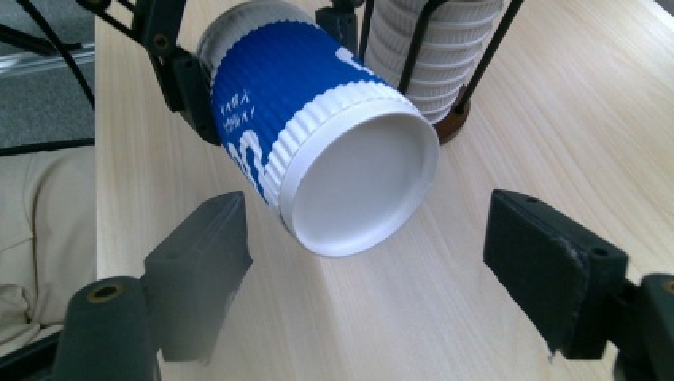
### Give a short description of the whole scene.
A blue and white cup is tilted over a light wooden table, with black mechanical parts beside it. Behind it, a stack of white ribbed cups stands in a dark wire rack. Two black gripper fingers reach in from the lower left and right, and beige fabric and a grey floor show at the left.

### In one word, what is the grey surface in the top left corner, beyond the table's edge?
Floor

### Identify whichever of the surface at (80,245) and the surface at (294,213) lies farther from the camera.
The surface at (80,245).

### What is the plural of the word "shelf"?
The plural of "shelf" is "shelves".

### Which sits further from the lens, the surface at (558,164) or the surface at (37,157)?
The surface at (37,157).

### Depth of the surface at (635,170) from the viewer?
About 0.283m.

### Work out how much farther the surface at (387,223) lies from the camera than the held cup @ (299,92) does.
About 0.026m.

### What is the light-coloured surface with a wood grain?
It is a table top.

